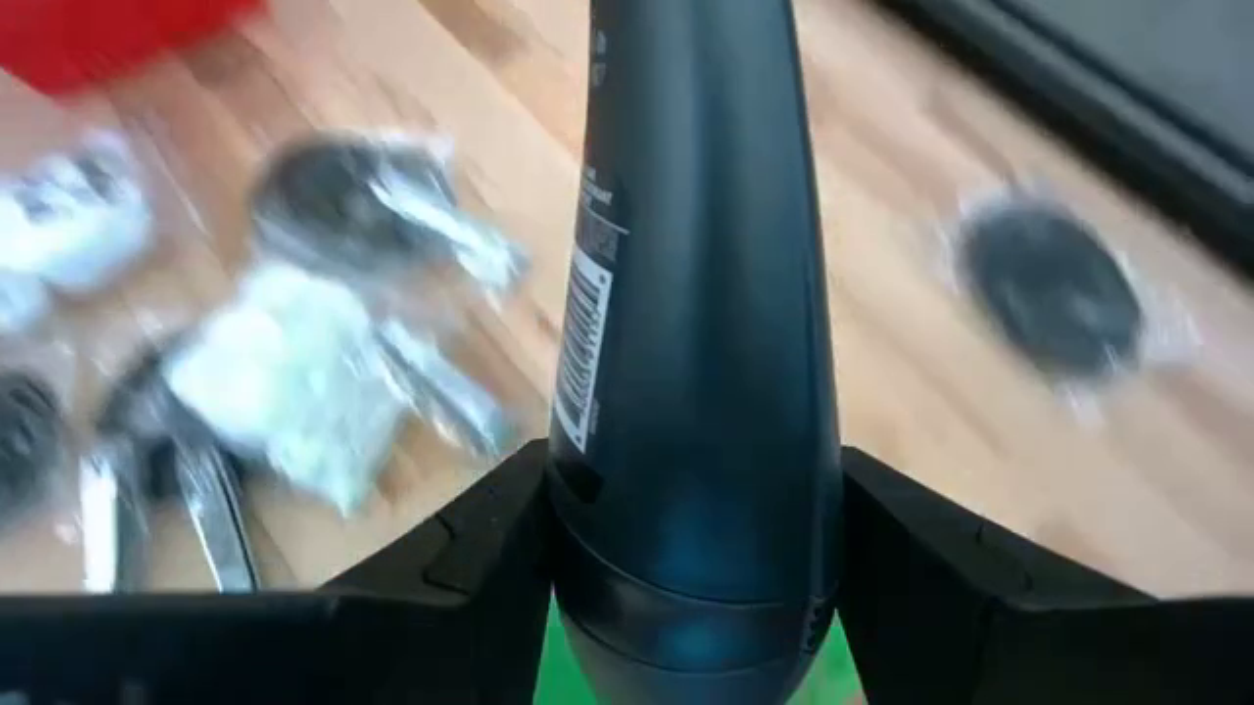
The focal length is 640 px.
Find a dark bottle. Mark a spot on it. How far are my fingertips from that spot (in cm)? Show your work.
Where the fingertips would meet: at (689, 464), depth ≈ 10.9 cm
Dark bottle: at (694, 447), depth ≈ 6.8 cm
Ahead = object depth - fingertip depth = 6.8 - 10.9 = -4.1 cm
Right of the fingertips ≈ -0.3 cm
Down from the fingertips ≈ -0.9 cm
Straight-line distance = √(ahead² + right² + down²) = √((-4.1)² + (-0.3)² + (-0.9)²) = 4.2 cm
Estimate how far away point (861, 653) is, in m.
0.086
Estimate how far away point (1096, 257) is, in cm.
32.8
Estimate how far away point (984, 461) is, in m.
0.287
